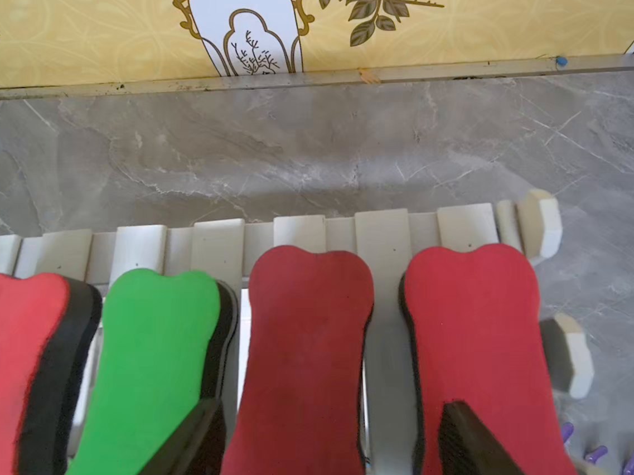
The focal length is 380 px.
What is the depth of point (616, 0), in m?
0.430
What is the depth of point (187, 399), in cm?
11.0
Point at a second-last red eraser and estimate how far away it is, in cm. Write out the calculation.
Location: (299, 391)
Opposite edges: (243, 385), (363, 397)
Size in the image = √((363 − 243)² + (397 − 385)²) = 121 px
Actual size ≈ 3.5 cm
Depth = focal length × actual size ÷ size in the image = 380 × 3.5 ÷ 121 = 11.0 cm
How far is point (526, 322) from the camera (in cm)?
10.6
